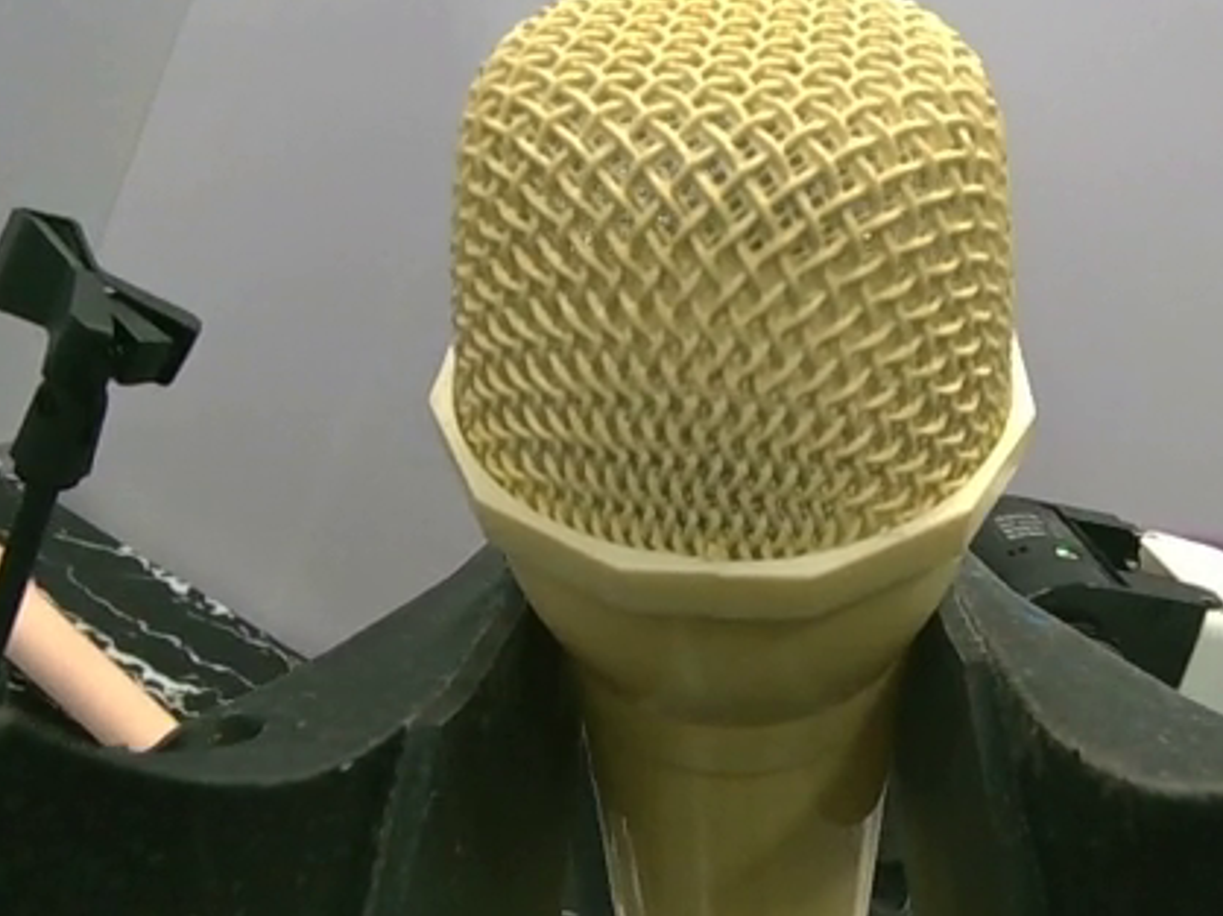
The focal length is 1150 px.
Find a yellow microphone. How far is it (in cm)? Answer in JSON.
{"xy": [735, 402], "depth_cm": 7.4}
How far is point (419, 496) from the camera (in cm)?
78.5
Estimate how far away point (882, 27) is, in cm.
8.1
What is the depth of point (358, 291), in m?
0.78
